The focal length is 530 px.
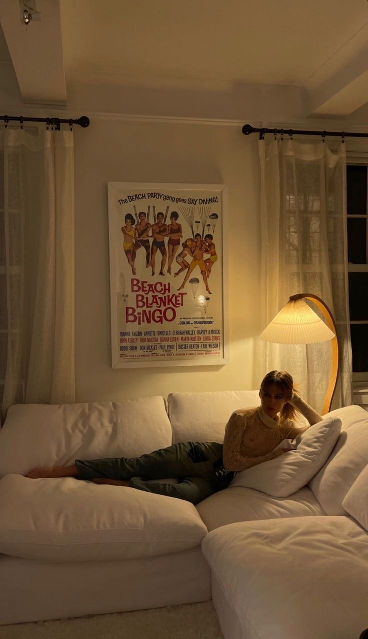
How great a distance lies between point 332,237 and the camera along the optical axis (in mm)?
3484

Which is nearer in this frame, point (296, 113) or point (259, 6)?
point (259, 6)

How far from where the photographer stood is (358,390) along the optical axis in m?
3.58

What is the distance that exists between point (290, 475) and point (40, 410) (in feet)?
4.57

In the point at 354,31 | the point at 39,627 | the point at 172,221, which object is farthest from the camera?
the point at 172,221

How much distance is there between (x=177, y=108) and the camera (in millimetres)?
3324

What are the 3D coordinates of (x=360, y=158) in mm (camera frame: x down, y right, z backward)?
(-1112, 1217, -3627)

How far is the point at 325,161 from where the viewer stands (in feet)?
11.3

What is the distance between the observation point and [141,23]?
2.62 metres

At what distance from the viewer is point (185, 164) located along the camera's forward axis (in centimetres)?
337

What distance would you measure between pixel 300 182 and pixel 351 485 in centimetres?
196

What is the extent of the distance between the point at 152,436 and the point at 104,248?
3.94 ft

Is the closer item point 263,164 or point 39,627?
point 39,627

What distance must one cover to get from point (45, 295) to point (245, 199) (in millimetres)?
1420

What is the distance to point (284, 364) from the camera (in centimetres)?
338

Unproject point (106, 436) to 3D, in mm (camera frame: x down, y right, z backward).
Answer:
(636, -418, -2850)

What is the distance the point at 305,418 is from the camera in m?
2.95

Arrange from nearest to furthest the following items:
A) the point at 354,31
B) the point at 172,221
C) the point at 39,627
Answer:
the point at 39,627
the point at 354,31
the point at 172,221

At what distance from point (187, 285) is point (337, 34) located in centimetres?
161

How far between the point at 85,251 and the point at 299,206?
55.0 inches

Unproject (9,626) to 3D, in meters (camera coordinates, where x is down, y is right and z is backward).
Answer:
(1.24, -0.70, -2.13)

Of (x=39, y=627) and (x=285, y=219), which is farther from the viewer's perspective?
(x=285, y=219)

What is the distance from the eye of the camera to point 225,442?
275 centimetres
